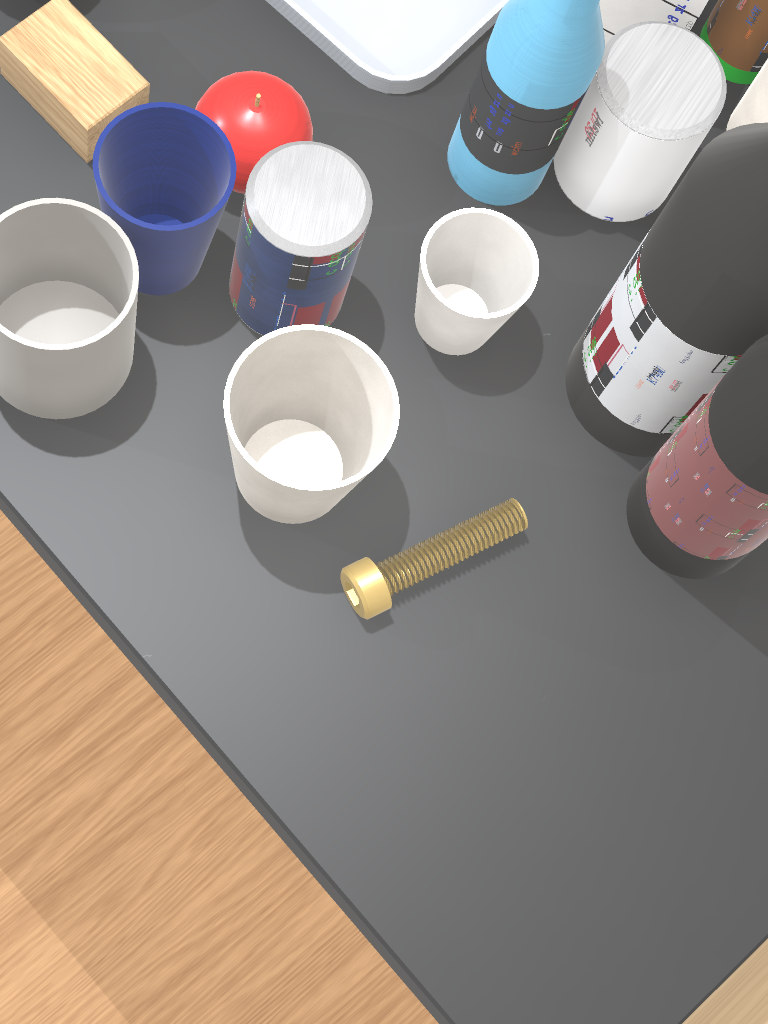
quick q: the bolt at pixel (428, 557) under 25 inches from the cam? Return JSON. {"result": false}
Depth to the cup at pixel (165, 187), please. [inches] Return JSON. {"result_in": 42.0}
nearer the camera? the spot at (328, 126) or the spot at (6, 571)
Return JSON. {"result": "spot at (328, 126)"}
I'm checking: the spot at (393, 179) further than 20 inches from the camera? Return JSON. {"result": true}
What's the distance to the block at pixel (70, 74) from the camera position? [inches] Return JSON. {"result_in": 42.1}
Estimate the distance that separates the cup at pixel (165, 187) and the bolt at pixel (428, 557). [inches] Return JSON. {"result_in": 10.1}
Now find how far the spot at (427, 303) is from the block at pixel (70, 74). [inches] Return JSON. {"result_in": 9.5}
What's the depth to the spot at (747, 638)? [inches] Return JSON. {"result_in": 42.3}
